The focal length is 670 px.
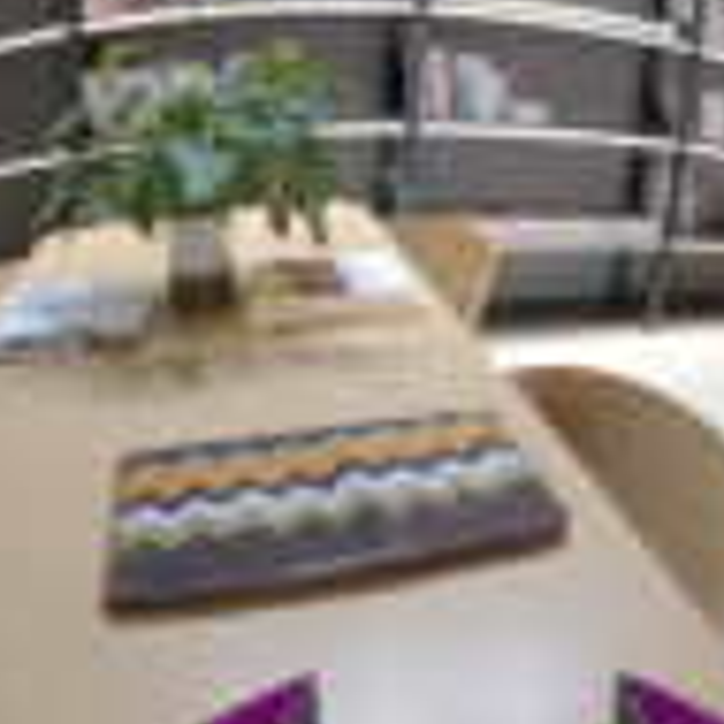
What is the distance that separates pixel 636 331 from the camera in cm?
265.3

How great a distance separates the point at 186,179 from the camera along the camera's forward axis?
0.675 metres

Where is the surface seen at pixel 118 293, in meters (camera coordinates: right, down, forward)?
(-0.336, -0.098, 0.870)

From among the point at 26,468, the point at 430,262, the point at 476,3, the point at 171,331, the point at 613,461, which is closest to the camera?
the point at 26,468

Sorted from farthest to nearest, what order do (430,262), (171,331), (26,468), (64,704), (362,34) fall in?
(362,34) > (430,262) > (171,331) > (26,468) > (64,704)

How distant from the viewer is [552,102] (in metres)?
2.409

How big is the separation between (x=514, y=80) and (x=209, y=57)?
1120mm

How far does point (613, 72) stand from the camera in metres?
2.390

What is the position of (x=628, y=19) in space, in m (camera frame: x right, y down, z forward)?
(0.902, -1.267, 2.038)

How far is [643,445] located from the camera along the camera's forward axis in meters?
0.712

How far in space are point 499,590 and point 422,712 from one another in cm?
11.5

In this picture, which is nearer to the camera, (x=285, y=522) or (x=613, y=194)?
(x=285, y=522)

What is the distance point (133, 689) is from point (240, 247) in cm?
89.3

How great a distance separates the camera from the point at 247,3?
1858 millimetres

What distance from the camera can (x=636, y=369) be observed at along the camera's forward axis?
235.0 centimetres

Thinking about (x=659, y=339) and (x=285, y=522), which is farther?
(x=659, y=339)

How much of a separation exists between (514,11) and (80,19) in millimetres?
1401

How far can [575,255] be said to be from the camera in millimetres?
2761

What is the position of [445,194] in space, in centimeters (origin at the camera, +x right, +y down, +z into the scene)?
(31.1, -65.7, 253.2)

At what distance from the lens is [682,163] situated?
229.6cm

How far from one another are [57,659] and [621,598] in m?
0.394

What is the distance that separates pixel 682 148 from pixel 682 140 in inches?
1.21

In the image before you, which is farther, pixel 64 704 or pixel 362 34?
pixel 362 34
